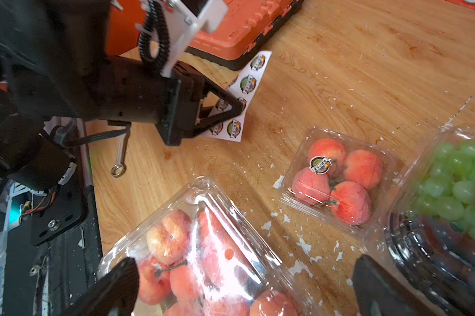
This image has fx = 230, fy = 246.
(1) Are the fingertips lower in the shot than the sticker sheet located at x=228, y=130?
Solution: yes
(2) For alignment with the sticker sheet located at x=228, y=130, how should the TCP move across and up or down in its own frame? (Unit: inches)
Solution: left by 1.2in, then down by 2.1in
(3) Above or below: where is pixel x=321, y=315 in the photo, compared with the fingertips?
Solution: below
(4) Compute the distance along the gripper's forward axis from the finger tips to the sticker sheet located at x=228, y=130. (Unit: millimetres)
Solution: roughly 254mm
